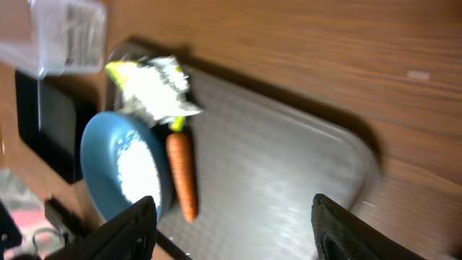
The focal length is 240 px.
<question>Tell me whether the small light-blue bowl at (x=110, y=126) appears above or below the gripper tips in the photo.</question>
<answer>above</answer>
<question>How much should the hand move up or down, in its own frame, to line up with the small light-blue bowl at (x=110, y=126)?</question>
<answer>down: 8.7 centimetres</answer>
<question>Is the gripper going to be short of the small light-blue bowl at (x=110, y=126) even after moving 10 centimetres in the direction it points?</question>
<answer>yes</answer>
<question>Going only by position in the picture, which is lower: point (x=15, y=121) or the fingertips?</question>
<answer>the fingertips</answer>
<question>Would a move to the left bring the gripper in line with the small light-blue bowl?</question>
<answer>yes</answer>
